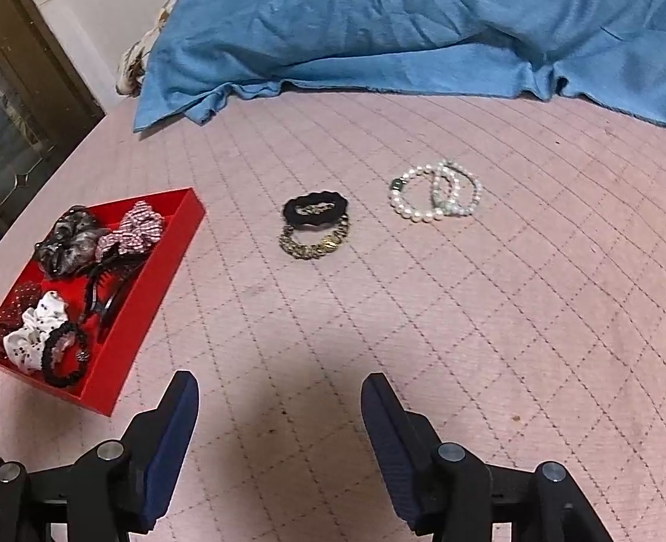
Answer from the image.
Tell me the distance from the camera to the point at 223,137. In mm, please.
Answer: 481 mm.
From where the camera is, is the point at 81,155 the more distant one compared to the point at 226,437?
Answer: Yes.
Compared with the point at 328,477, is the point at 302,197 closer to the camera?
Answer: No.
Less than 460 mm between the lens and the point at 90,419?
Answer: Yes.
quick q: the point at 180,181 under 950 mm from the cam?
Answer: Yes.
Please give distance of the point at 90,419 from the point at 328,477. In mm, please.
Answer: 199 mm.
